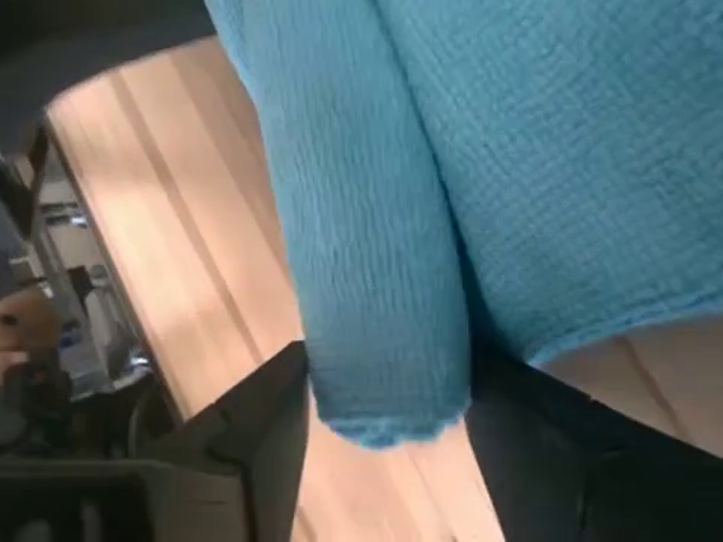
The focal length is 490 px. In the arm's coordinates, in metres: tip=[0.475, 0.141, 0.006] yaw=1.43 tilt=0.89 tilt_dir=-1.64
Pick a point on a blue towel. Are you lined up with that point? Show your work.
Blue towel: pixel (549, 149)
Where the gripper would land, going straight down: (384, 356)
Gap right in the image ≈ 0.026 m
Gap up in the image ≈ 0.048 m
Image right, in the arm's axes = (cos(yaw), sin(yaw)) = (cos(1.43), sin(1.43)) = (0.140, 0.990)
Image up, in the arm's axes = (-sin(yaw), cos(yaw)) = (-0.990, 0.140)
Move = gap right × image right + gap up × image up = 0.026 × (0.140, 0.990) + 0.048 × (-0.990, 0.140) = (-0.044, 0.032) m
Goal = tip + move = (0.475, 0.141) + (-0.044, 0.032) = (0.431, 0.173) m
Distance to move = √((-0.044)² + 0.032²) = 0.054 m
Lined up (within 0.02 m)? 0.054 ≥ 0.02, so no
